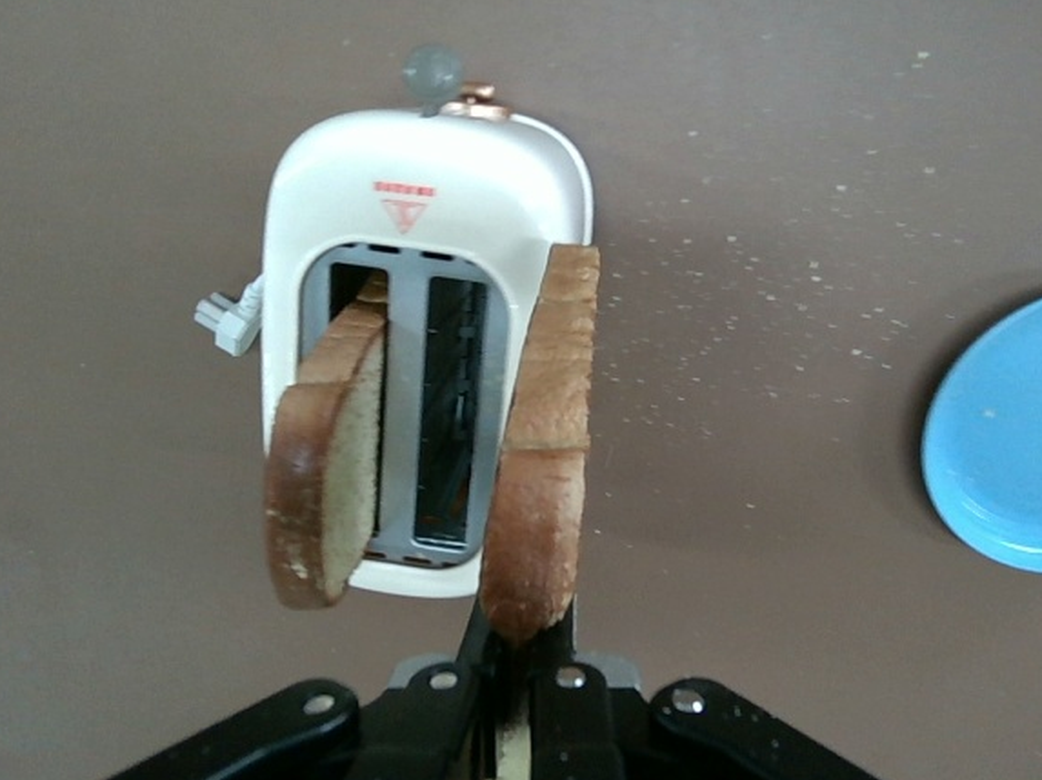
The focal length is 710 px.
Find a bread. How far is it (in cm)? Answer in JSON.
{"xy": [535, 511], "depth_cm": 12.5}
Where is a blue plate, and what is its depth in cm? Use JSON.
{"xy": [1031, 444], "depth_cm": 45.6}
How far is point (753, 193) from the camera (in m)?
0.42
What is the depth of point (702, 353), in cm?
45.6
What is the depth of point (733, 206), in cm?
42.5
